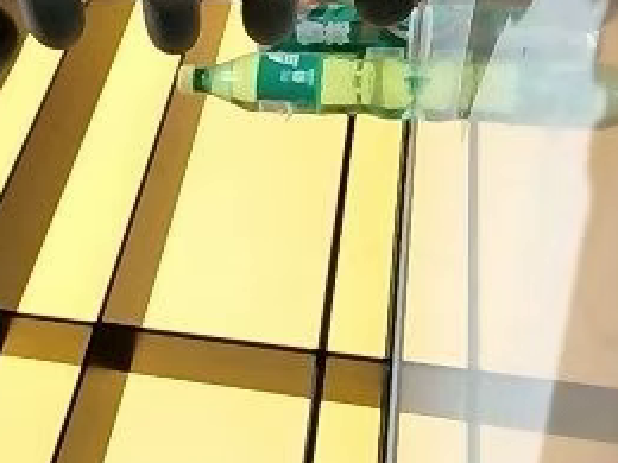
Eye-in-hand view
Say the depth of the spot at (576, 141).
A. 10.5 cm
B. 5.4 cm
A

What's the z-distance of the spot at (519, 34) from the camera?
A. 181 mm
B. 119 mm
A

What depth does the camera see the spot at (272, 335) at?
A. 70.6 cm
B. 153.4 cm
A

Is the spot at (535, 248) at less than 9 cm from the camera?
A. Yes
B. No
B

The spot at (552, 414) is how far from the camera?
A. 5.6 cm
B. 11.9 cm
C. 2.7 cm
B

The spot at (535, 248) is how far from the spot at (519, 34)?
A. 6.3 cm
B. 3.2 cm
A

